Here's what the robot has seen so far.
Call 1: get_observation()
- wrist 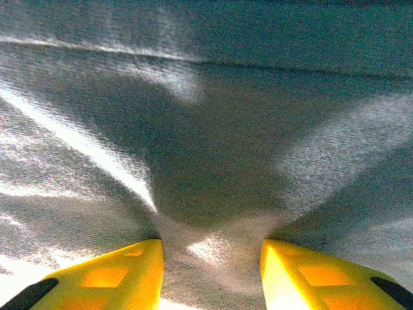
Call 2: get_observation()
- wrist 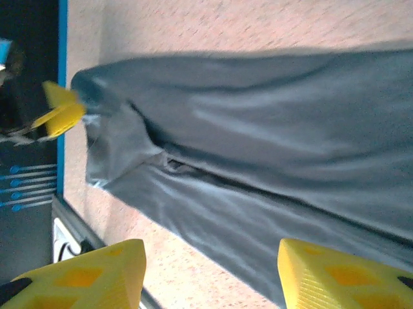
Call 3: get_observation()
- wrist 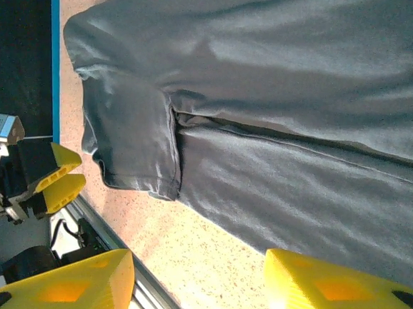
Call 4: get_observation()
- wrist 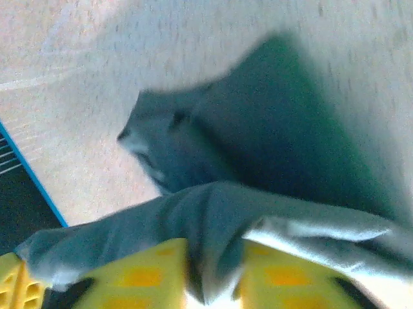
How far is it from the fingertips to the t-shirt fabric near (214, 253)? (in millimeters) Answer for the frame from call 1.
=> 5mm
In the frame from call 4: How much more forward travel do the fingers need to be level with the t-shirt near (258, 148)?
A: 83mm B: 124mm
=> B
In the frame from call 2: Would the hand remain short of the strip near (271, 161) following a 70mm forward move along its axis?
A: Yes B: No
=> A
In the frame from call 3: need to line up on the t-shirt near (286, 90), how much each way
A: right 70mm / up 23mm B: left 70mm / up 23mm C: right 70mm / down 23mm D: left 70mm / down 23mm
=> A
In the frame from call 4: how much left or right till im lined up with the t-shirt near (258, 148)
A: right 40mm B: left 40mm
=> A
